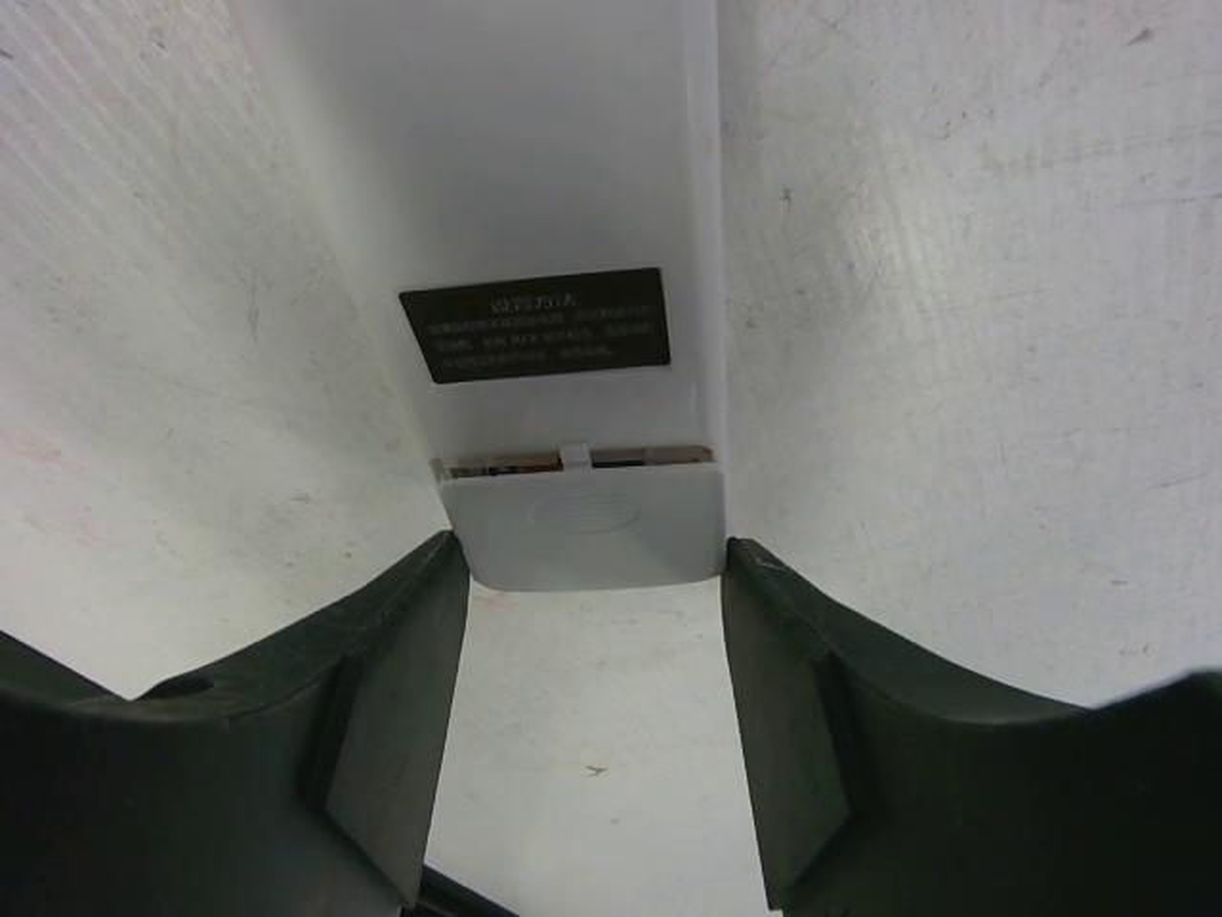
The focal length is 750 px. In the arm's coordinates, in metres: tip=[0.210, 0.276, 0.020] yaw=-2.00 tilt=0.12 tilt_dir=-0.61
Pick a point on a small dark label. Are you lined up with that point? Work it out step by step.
Small dark label: at (583, 323)
Where the gripper would land: (592, 550)
Error right in the image: about -0.001 m
Error up in the image: about 0.057 m
Image right, in the arm's axes = (cos(yaw), sin(yaw)) = (cos(-2.00), sin(-2.00)) = (-0.416, -0.909)
Image up, in the arm's axes = (-sin(yaw), cos(yaw)) = (0.909, -0.416)
Move = error right * image right + error up * image up = -0.001 * (-0.416, -0.909) + 0.057 * (0.909, -0.416) = (0.052, -0.023) m
New position = tip + move = (0.210, 0.276) + (0.052, -0.023) = (0.262, 0.253) m
Length of the move = sqrt(0.052^2 + (-0.023)^2) = 0.057 m
Lined up (within 0.02 m)? 0.057 >= 0.02, so no
